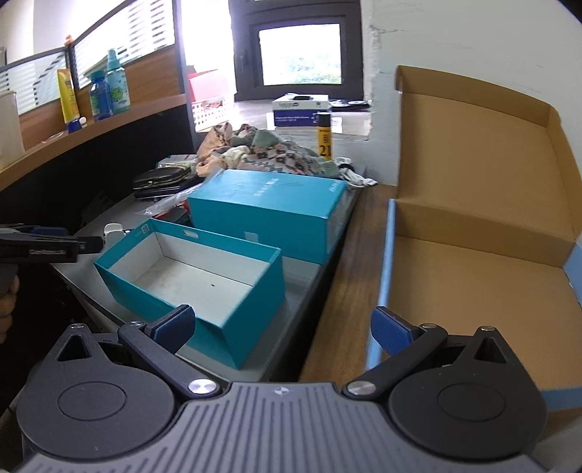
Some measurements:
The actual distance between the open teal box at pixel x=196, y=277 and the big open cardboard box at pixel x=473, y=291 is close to 31 cm.
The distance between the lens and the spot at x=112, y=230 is 31 cm.
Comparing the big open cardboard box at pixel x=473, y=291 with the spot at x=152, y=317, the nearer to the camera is the spot at x=152, y=317.
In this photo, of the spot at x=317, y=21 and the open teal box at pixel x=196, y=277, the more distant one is the spot at x=317, y=21.
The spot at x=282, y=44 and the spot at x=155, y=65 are 99 cm apart.
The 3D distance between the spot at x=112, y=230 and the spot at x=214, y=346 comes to 25 cm.
